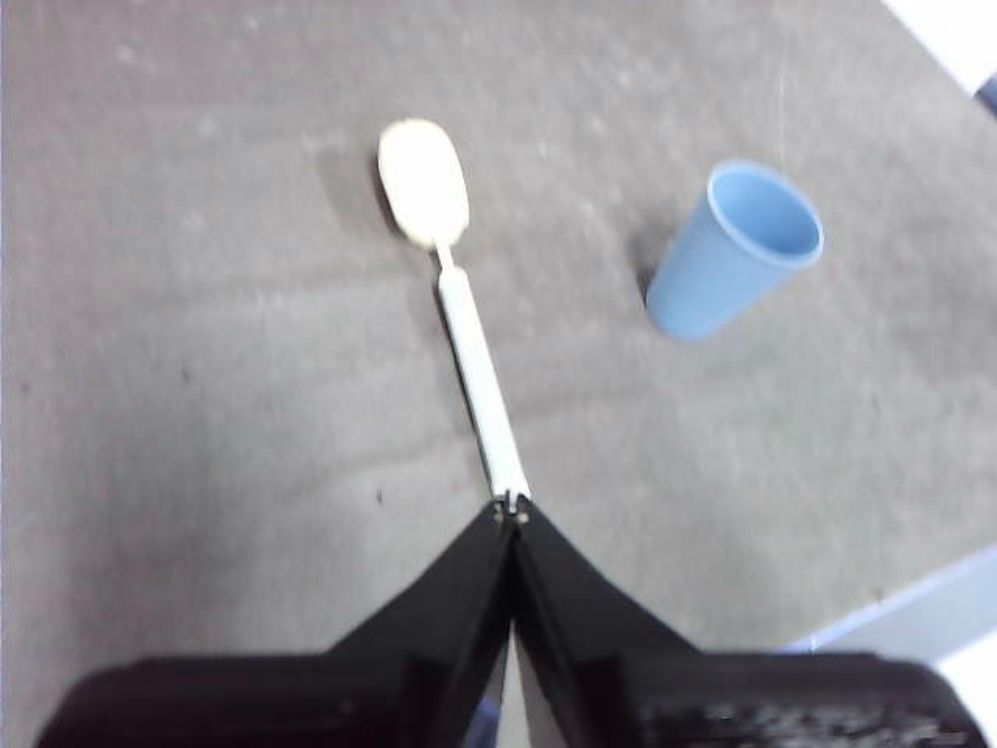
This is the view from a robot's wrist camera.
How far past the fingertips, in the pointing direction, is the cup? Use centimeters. approx. 33.3 centimetres
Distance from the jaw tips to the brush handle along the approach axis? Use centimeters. approx. 24.3 centimetres
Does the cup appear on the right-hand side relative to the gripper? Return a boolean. true
